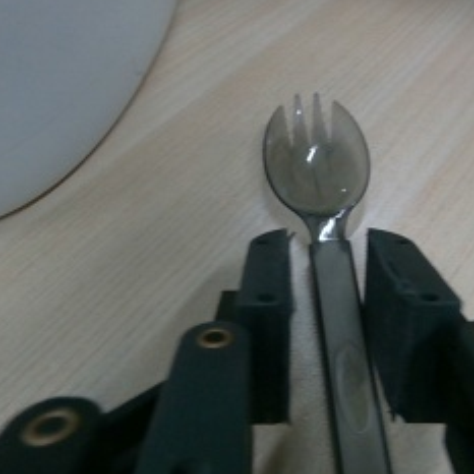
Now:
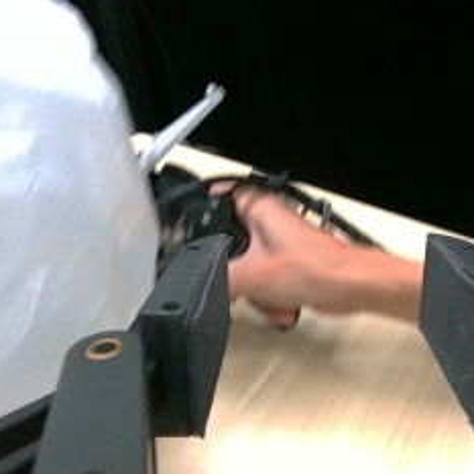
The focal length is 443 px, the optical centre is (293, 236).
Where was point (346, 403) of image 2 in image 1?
[466, 33]
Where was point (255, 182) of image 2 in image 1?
moved
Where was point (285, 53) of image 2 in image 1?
out of view
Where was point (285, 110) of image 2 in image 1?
out of view
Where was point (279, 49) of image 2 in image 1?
out of view
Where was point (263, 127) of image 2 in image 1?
out of view
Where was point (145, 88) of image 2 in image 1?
out of view
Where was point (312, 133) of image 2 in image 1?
out of view
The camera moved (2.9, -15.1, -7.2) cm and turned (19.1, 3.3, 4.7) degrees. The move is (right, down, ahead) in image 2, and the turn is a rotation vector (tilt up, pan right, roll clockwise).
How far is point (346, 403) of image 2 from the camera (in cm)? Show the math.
Same point in image 1: (466, 33)
Lens distortion: small
Without the rotation = (466, 33) rotated by (-19.1, -3.3, -4.7) degrees = (414, 184)
Parallax in y = 184 - 403 = -219 px
Pixels from centre = 184 - 236 = -52 px
Depth = (focal length · move down - pixels from centre · move ahead) / parallax = (443 · (-15.1) - (-52) · (-7.2)) / (-219) = (-6689.3 - 374.4) / (-219) = -7063.7 / (-219) = 32.3 cm
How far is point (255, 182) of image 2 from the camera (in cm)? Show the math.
Same point in image 1: it moved, so can't triangulate
Depth by eye ≈ 30.4 cm
